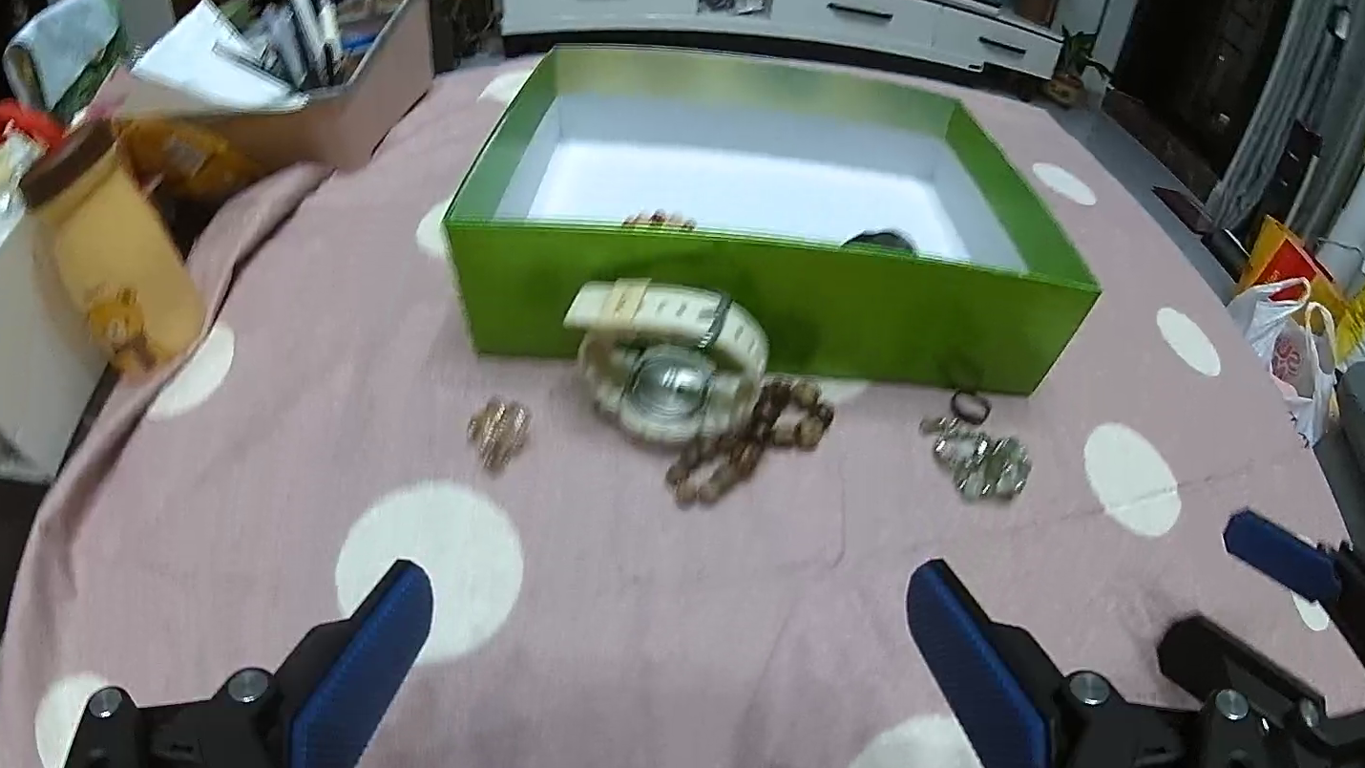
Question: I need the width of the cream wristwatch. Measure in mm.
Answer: Approximately 67 mm

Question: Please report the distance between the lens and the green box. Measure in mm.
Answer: Approximately 224 mm

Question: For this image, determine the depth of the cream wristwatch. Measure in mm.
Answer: Approximately 234 mm

